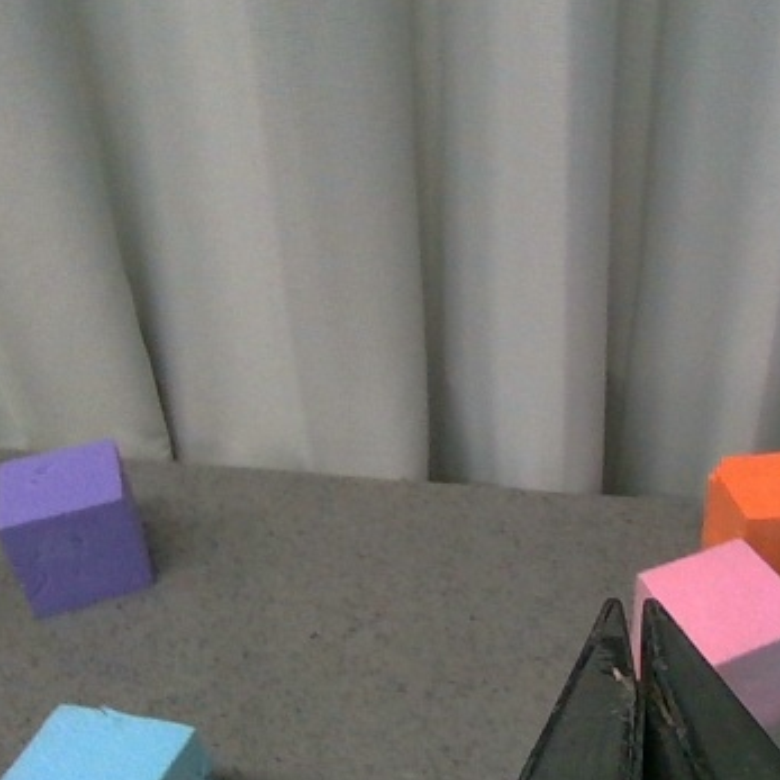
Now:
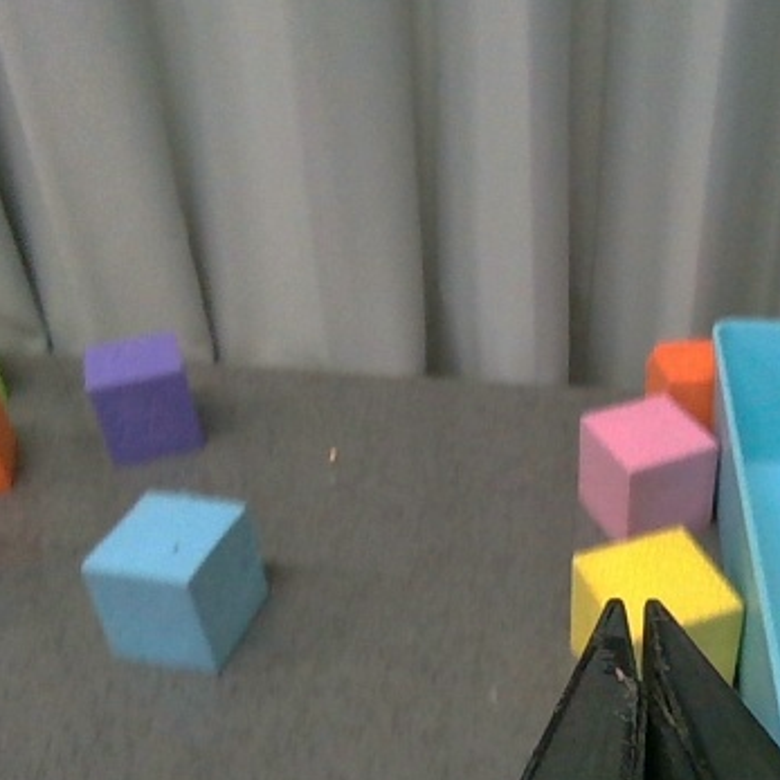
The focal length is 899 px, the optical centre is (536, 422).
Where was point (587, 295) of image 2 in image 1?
[626, 384]
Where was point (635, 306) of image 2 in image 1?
[683, 398]
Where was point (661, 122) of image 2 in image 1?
[728, 182]
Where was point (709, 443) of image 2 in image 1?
out of view
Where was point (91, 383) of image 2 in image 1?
[2, 516]
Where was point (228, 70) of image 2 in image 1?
[183, 114]
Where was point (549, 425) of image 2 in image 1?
[585, 552]
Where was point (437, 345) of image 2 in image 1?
[442, 442]
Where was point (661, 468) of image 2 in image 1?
[748, 654]
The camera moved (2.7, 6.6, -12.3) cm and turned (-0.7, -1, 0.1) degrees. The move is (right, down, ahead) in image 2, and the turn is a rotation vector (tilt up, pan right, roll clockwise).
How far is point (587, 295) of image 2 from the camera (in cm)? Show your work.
Same point in image 1: (626, 384)
Lens distortion: small
Without the rotation = (626, 384) rotated by (0.7, 1, -0.1) degrees = (642, 373)
Parallax in y = 373 - 295 = 78 px
Pixels from centre = 373 - 422 = -49 px
Depth = (focal length * move down - pixels from centre * move ahead) / parallax = (899 * 6.6 - (-49) * (-12.3)) / 78 = (5933.4 - 602.7) / 78 = 5330.7 / 78 = 68.3 cm
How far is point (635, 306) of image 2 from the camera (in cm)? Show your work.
Same point in image 1: (683, 398)
Lens distortion: small
Without the rotation = (683, 398) rotated by (0.7, 1, -0.1) degrees = (699, 387)
Parallax in y = 387 - 306 = 81 px
Pixels from centre = 387 - 422 = -35 px
Depth = (focal length * move down - pixels from centre * move ahead) / parallax = (899 * 6.6 - (-35) * (-12.3)) / 81 = (5933.4 - 430.5) / 81 = 5502.9 / 81 = 67.9 cm
